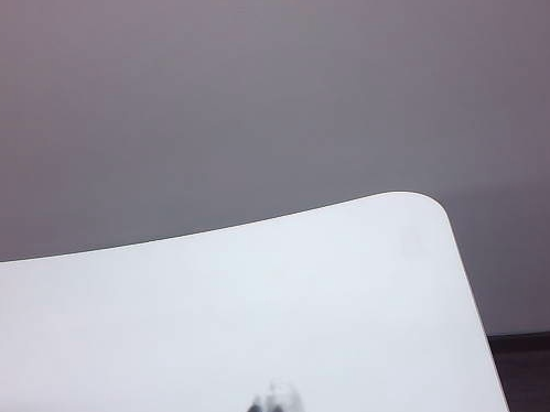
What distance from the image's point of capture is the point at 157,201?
0.924 meters

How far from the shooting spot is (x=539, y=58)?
0.688 meters

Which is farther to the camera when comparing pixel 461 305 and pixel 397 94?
pixel 397 94

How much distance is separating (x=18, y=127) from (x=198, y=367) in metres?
0.672

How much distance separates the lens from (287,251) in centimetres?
44.7

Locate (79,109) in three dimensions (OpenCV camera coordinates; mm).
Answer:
(-313, -155, 837)

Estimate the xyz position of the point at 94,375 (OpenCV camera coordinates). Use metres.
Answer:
(-0.137, 0.129, 0.386)

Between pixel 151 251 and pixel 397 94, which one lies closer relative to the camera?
pixel 151 251

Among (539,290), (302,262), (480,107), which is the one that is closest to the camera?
(302,262)

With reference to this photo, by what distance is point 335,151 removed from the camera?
817 millimetres

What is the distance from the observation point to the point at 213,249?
477 millimetres

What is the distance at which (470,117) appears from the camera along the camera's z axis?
0.750 metres

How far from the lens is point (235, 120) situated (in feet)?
2.666

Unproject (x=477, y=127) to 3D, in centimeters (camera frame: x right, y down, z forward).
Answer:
(31.0, -12.1, 75.7)

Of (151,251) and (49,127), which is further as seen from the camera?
(49,127)

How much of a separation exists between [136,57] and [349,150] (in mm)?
355

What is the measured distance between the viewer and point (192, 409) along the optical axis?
338mm

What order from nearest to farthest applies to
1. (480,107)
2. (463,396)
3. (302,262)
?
(463,396) < (302,262) < (480,107)

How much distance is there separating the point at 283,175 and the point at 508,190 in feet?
1.226

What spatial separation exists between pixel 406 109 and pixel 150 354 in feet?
1.774

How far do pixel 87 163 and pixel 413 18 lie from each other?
0.584 meters

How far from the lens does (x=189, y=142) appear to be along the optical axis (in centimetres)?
84.8

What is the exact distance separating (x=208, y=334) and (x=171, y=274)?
3.61 inches
